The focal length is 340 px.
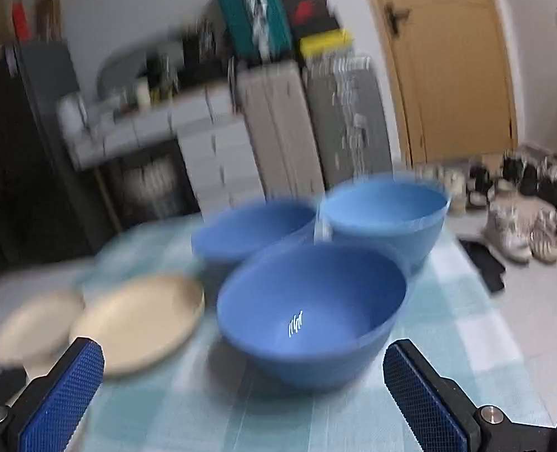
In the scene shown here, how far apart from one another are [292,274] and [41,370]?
34.6 centimetres

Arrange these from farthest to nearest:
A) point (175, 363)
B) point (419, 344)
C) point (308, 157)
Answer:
point (308, 157) → point (175, 363) → point (419, 344)

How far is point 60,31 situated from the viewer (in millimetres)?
1696

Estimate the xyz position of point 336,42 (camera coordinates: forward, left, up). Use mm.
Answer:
(1479, -298, 894)

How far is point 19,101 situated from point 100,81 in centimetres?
55.4

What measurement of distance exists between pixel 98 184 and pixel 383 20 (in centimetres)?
203.7

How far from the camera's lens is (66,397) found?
0.071m

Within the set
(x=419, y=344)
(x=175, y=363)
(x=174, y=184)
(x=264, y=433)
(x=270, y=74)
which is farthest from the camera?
(x=174, y=184)

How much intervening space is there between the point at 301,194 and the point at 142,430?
58.20 inches

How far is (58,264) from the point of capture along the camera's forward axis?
192.7 centimetres

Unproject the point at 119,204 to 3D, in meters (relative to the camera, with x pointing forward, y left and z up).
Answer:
(1.937, 0.974, 0.146)

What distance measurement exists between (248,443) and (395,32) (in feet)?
7.132

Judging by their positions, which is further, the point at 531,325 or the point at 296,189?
the point at 296,189

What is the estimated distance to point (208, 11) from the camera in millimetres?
1718

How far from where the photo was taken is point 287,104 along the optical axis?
1502 millimetres

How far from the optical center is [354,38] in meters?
1.786

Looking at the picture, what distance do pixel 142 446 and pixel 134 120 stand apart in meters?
1.601

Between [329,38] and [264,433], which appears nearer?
[264,433]

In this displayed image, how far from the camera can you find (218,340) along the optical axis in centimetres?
37.7

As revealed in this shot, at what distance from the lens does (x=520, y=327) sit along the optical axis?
76.9 centimetres

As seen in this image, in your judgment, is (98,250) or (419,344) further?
(98,250)

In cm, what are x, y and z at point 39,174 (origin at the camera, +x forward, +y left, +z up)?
(162.4, 138.0, 33.1)

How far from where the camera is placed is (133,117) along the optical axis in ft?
5.038
